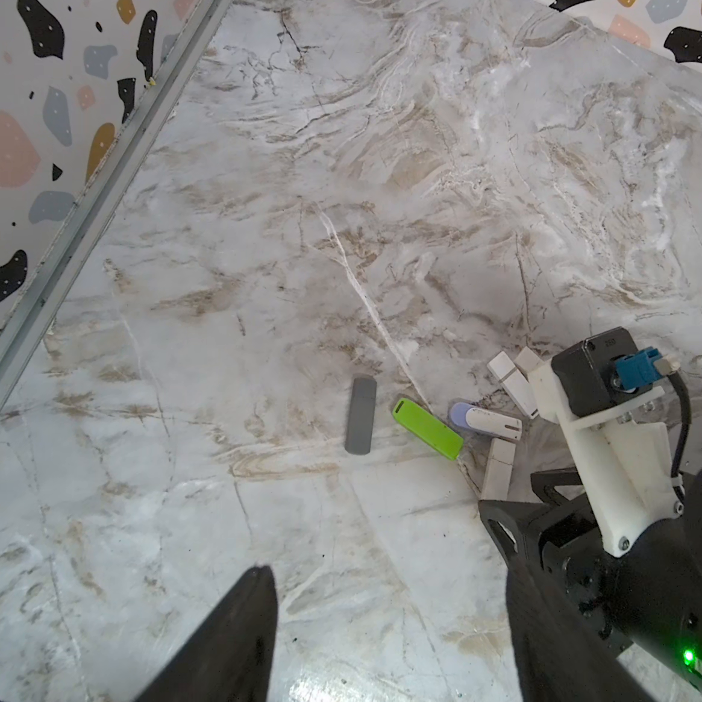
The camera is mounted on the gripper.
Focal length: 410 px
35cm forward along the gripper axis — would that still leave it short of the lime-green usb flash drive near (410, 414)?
nope
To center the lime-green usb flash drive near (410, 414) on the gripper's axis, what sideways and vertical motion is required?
To line the gripper up with the lime-green usb flash drive near (410, 414) in its own frame, it should move 12mm right and 88mm down.
